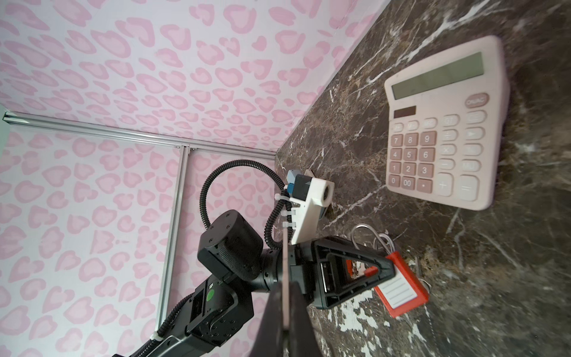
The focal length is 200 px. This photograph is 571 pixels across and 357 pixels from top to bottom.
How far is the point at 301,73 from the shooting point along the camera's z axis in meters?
0.529

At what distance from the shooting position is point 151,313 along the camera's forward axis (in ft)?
2.301

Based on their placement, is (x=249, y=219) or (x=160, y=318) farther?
(x=249, y=219)

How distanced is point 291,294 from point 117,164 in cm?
95.8

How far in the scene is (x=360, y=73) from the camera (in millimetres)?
391

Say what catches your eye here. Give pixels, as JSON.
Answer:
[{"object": "thin metal strip", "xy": [285, 263]}]

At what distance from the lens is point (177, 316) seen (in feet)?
0.990

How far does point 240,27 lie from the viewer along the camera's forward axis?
421mm

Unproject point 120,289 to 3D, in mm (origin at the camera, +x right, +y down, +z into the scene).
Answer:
(-568, 354, 691)

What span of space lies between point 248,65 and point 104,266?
2.593 feet

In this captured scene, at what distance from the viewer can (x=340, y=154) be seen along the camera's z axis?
0.430 m

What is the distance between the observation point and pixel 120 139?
31.21 inches

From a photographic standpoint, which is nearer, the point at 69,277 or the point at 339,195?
the point at 339,195

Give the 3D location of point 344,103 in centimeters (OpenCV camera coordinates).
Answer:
(13.1, -15.5, 43.4)

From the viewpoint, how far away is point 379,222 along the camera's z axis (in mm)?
316

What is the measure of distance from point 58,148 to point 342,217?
101.3 cm

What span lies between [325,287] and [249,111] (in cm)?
59.6

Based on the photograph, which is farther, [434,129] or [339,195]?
[339,195]
